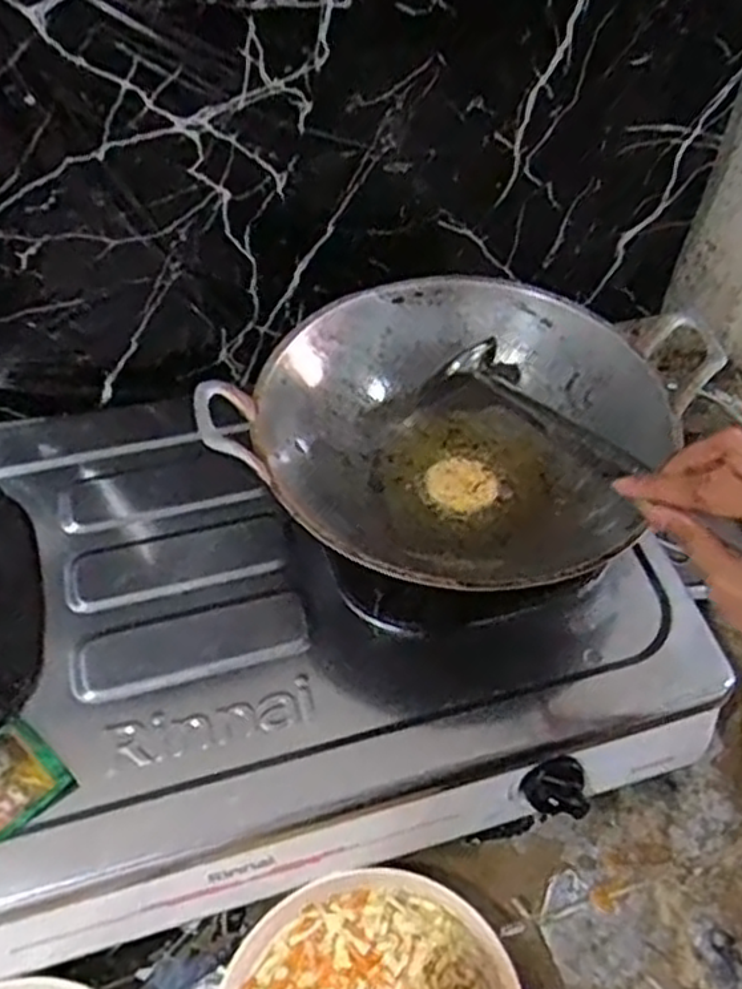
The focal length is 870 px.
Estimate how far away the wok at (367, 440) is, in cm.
63.8
